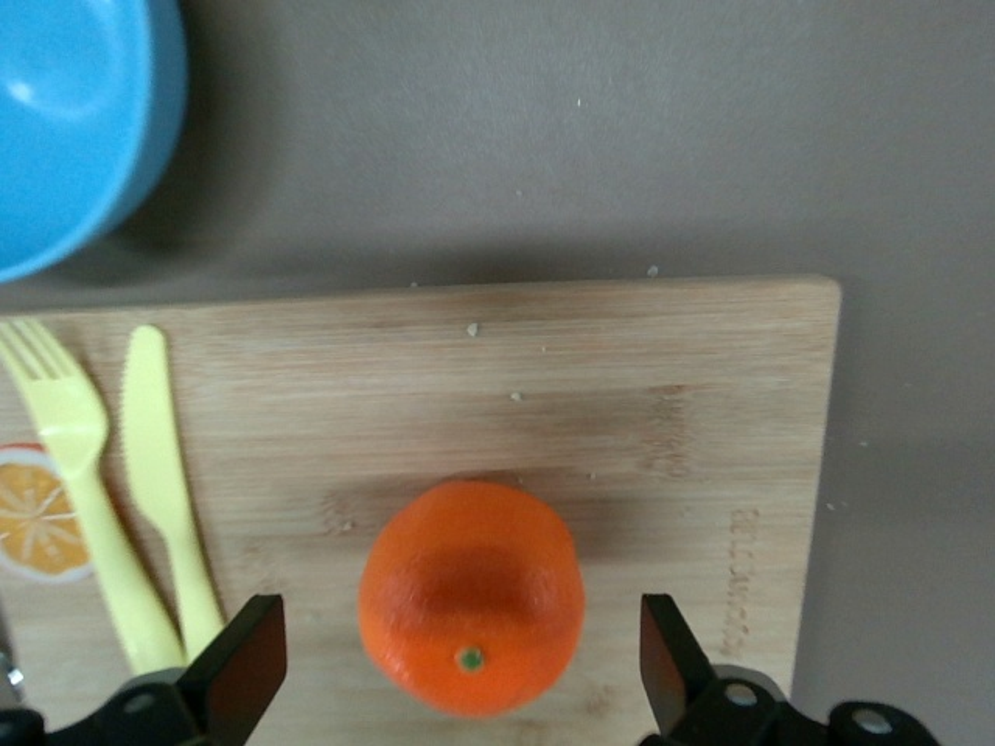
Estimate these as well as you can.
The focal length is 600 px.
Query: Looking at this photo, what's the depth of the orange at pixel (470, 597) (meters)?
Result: Approximately 0.171 meters.
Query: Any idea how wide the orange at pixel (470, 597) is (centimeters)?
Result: About 6.9 centimeters across.
